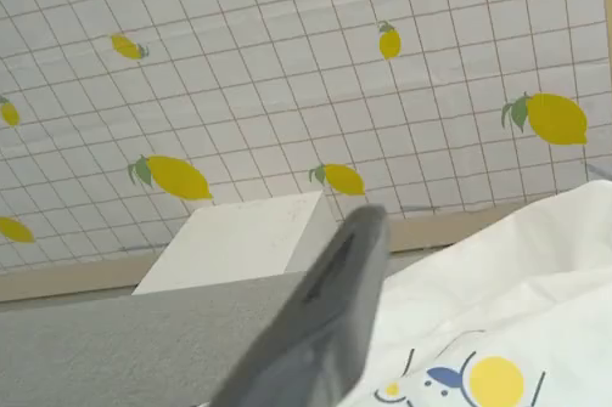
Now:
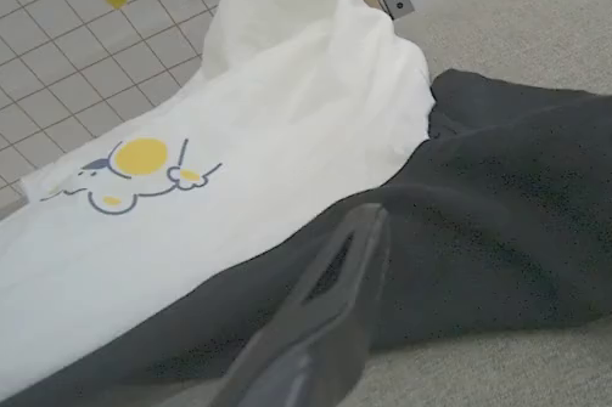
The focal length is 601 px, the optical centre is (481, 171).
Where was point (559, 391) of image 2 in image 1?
out of view
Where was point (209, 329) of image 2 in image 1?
out of view
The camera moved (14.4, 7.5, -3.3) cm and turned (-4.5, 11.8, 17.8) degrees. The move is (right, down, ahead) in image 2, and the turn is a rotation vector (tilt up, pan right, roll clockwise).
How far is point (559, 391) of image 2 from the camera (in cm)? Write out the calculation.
Same point in image 1: out of view, so can't triangulate
Estimated depth ~ 17.4 cm
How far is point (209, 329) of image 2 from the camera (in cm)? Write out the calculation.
Same point in image 1: out of view, so can't triangulate
Estimated depth ~ 20.3 cm
